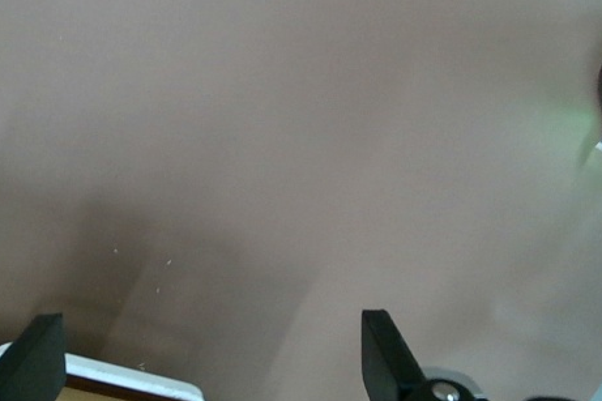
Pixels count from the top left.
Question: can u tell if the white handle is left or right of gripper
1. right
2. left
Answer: 2

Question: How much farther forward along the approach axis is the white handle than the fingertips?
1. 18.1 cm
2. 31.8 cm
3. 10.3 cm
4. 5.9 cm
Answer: 1

